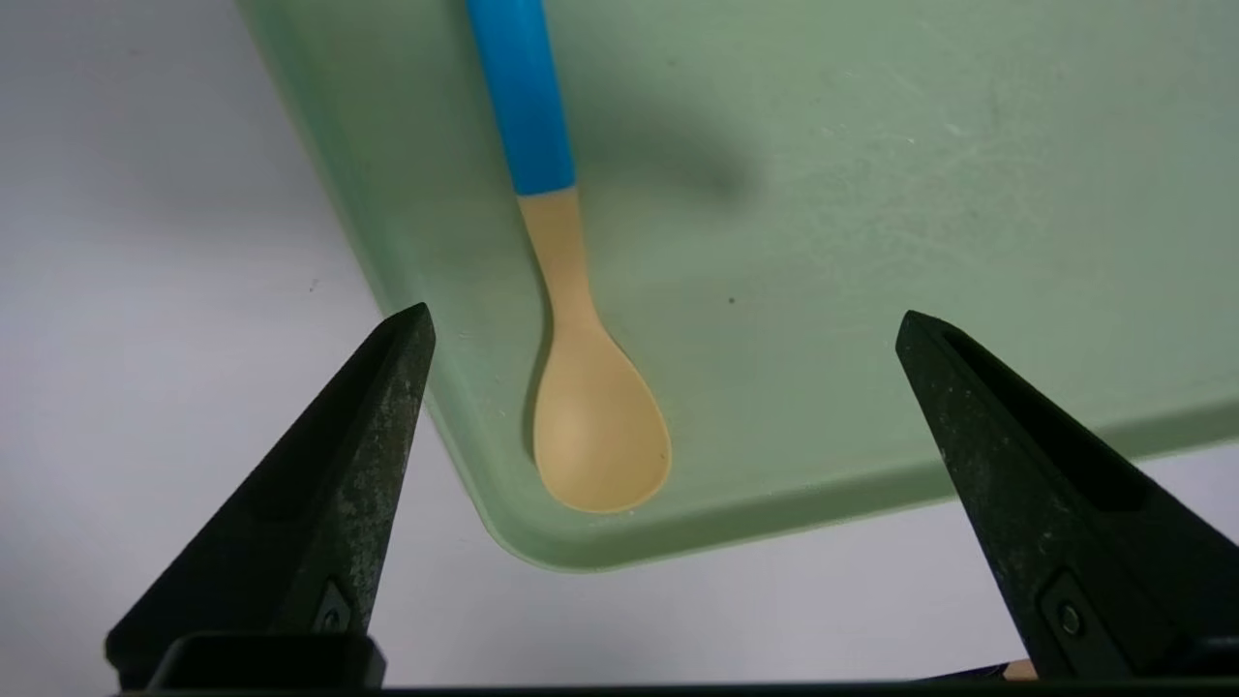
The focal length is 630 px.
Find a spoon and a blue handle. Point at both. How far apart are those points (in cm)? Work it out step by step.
Spoon: pixel (600, 429), depth ≈ 18.8 cm
Blue handle: pixel (530, 170), depth ≈ 13.9 cm
Gap in the image plane ≈ 6.5 cm
Depth gap = 18.8 − 13.9 = 4.9 cm
Total distance = √(gap in the image plane² + depth gap²) = √(6.5² + 4.9²) = 8.1 cm
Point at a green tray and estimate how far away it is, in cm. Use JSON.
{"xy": [858, 161], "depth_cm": 15.8}
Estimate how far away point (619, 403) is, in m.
0.185
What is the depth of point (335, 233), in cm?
16.2
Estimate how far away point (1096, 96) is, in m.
0.154
